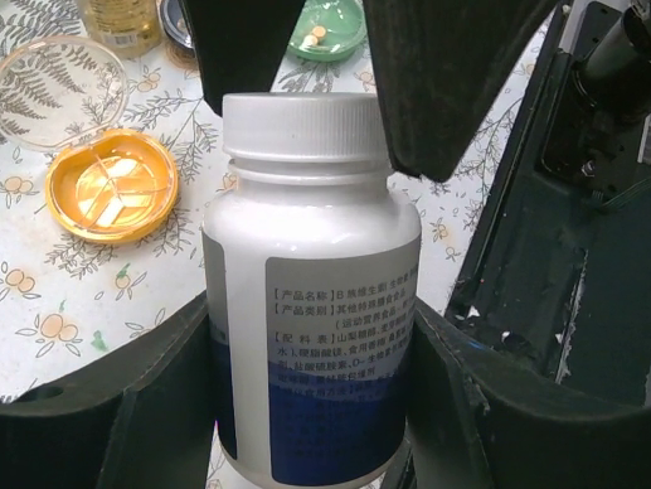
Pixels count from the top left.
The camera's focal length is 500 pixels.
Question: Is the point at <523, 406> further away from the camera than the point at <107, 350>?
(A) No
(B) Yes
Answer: (A) No

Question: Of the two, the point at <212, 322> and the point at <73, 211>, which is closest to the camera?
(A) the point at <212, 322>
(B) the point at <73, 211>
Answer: (A) the point at <212, 322>

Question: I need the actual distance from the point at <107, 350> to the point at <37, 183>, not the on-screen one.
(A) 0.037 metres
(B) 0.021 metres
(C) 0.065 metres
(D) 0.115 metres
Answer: (D) 0.115 metres

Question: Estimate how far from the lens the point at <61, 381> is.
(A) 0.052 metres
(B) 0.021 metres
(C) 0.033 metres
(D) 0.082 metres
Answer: (D) 0.082 metres

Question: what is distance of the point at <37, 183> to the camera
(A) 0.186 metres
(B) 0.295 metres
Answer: (B) 0.295 metres

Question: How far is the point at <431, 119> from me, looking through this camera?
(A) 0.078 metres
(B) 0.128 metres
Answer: (A) 0.078 metres

